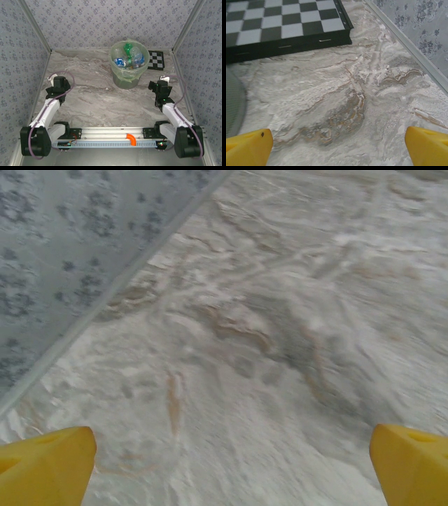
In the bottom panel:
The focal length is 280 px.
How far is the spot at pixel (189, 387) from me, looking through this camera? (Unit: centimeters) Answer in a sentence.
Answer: Looking through the camera, the spot at pixel (189, 387) is about 22.6 cm away.
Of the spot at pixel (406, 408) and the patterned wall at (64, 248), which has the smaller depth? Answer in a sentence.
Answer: Of the patterned wall at (64, 248) and the spot at pixel (406, 408), the one nearer the lens is the spot at pixel (406, 408).
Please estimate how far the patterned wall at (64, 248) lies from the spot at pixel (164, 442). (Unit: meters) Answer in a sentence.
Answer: The distance separating the patterned wall at (64, 248) and the spot at pixel (164, 442) is roughly 0.208 m.
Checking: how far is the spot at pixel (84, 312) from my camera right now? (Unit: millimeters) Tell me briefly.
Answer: The depth of the spot at pixel (84, 312) is 322 mm.
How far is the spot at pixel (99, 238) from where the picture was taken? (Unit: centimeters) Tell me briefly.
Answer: The depth of the spot at pixel (99, 238) is 29.4 cm.
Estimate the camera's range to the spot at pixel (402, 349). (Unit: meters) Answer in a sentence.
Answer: Relative to the camera, the spot at pixel (402, 349) sits at a depth of 0.228 m.
